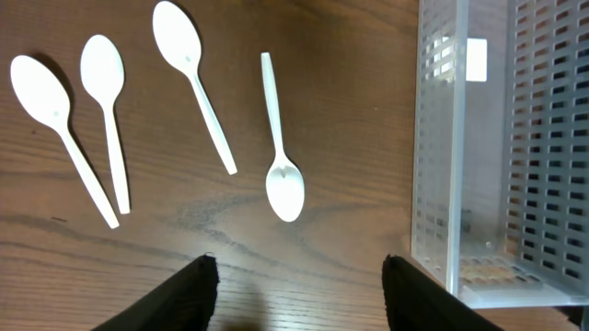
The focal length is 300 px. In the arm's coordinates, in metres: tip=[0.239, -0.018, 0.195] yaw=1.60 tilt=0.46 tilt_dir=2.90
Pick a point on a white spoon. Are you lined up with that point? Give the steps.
White spoon: pixel (285, 185)
Spot straight below the gripper: (268, 196)
Offset right in the picture ≈ 0.017 m
Offset up in the picture ≈ 0.011 m
Picture right, in the arm's axes = (cos(yaw), sin(yaw)) = (cos(1.60), sin(1.60)) = (-0.029, 1.000)
Picture up, in the arm's axes = (-sin(yaw), cos(yaw)) = (-1.000, -0.029)
Move = offset right × picture right + offset up × picture up = 0.017 × (-0.029, 1.000) + 0.011 × (-1.000, -0.029) = (-0.011, 0.017) m
New position = tip + move = (0.239, -0.018) + (-0.011, 0.017) = (0.228, -0.001) m
Distance to move = √((-0.011)² + 0.017²) = 0.02025 m
Lined up (within 0.02 m)? 0.02025 ≥ 0.02, so no
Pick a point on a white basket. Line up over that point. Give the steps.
White basket: pixel (500, 240)
Spot straight below the gripper: (268, 196)
Offset right in the picture ≈ 0.253 m
Offset up in the picture ≈ -0.049 m
Picture right, in the arm's axes = (cos(yaw), sin(yaw)) = (cos(1.60), sin(1.60)) = (-0.029, 1.000)
Picture up, in the arm's axes = (-sin(yaw), cos(yaw)) = (-1.000, -0.029)
Move = offset right × picture right + offset up × picture up = 0.253 × (-0.029, 1.000) + (-0.049) × (-1.000, -0.029) = (0.042, 0.254) m
New position = tip + move = (0.239, -0.018) + (0.042, 0.254) = (0.281, 0.236) m
Distance to move = √(0.042² + 0.254²) = 0.257 m
Already lined up (within 0.02 m)? 0.257 ≥ 0.02, so no
